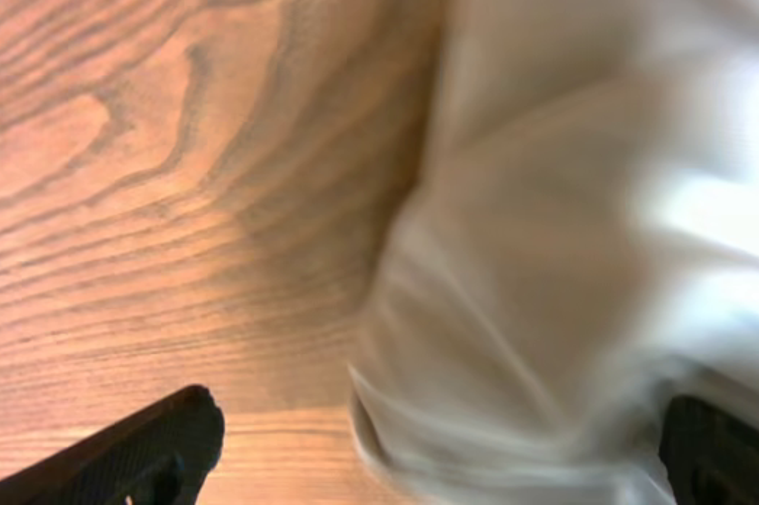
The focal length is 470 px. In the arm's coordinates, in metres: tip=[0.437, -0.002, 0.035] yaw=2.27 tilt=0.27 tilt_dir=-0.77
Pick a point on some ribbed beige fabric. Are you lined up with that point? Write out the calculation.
Ribbed beige fabric: at (518, 372)
Going straight down, the gripper lands at: (471, 320)
Error right in the image ≈ 0.014 m
Error up in the image ≈ -0.012 m
Image right, in the arm's axes = (cos(yaw), sin(yaw)) = (cos(2.27), sin(2.27)) = (-0.644, 0.765)
Image up, in the arm's axes = (-sin(yaw), cos(yaw)) = (-0.765, -0.644)
Move = error right × image right + error up × image up = 0.014 × (-0.644, 0.765) + (-0.012) × (-0.765, -0.644) = (0.000, 0.018) m
New position = tip + move = (0.437, -0.002) + (0.000, 0.018) = (0.437, 0.016) m
Distance to move = √(0.000² + 0.018²) = 0.018 m
Lined up (within 0.02 m)? 0.018 < 0.02, so yes
